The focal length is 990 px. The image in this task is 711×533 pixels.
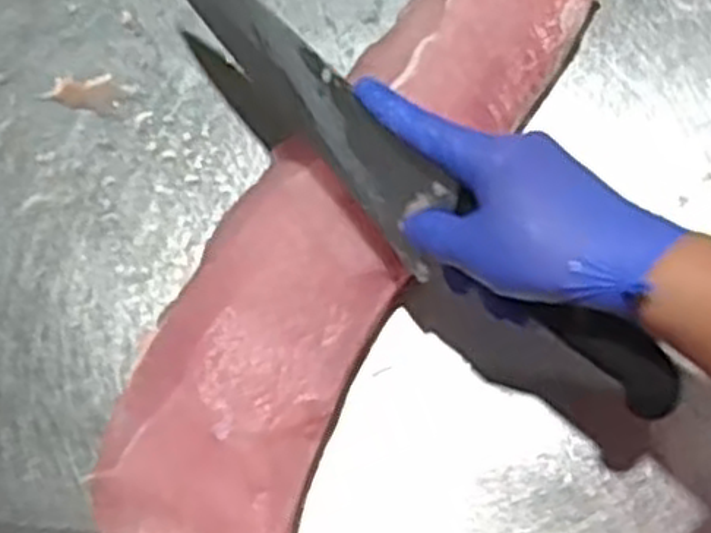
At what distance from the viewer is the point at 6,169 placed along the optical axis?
0.616 meters

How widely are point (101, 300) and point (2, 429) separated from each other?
89mm

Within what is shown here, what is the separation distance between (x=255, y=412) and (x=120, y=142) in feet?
0.643

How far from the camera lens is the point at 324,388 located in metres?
0.531

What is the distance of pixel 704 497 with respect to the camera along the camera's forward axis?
54.8cm

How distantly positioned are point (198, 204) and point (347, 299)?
12.2cm

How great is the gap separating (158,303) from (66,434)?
8.8cm

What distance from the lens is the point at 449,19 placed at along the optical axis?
0.562 meters

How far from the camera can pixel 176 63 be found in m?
0.623

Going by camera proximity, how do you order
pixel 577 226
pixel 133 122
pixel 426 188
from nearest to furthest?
1. pixel 577 226
2. pixel 426 188
3. pixel 133 122

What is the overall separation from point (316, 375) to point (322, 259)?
6.2 cm

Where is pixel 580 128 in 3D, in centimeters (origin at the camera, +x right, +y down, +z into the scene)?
(13.7, -8.4, 59.6)

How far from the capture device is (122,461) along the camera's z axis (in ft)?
1.741

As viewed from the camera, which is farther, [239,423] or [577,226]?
[239,423]

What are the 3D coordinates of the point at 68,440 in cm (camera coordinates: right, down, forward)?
(-16.0, 9.7, 57.6)

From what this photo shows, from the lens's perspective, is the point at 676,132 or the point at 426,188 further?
the point at 676,132

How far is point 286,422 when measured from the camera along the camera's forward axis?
0.525 meters

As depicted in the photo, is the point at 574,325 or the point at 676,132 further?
the point at 676,132

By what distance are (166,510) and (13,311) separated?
0.518 feet

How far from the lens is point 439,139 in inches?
18.10

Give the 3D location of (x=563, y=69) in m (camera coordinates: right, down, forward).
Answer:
(0.123, -0.116, 0.575)

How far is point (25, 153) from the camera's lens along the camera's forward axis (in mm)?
616

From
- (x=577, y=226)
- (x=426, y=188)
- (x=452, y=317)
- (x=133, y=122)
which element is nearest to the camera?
(x=577, y=226)
